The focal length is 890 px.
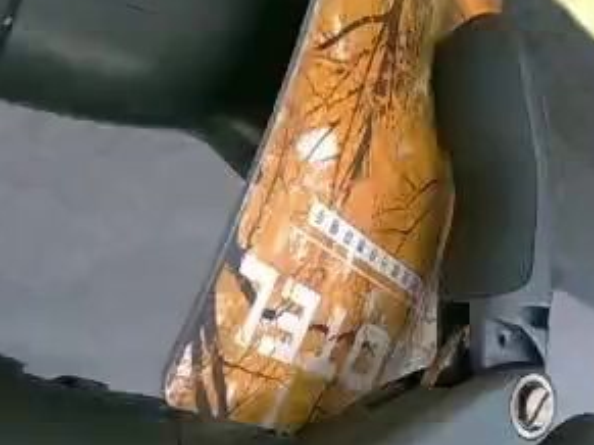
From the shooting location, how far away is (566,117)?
1.689 metres

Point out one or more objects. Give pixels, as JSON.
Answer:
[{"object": "card", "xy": [354, 156]}]

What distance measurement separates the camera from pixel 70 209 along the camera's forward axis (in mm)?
2130

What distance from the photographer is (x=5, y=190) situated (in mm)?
2051

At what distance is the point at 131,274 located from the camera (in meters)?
2.475

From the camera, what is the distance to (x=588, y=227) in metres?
2.161

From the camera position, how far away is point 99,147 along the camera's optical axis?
1.876 meters

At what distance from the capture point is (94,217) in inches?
84.95

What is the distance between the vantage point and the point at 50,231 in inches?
88.00

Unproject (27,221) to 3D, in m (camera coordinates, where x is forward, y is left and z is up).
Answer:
(2.189, 0.617, 0.001)
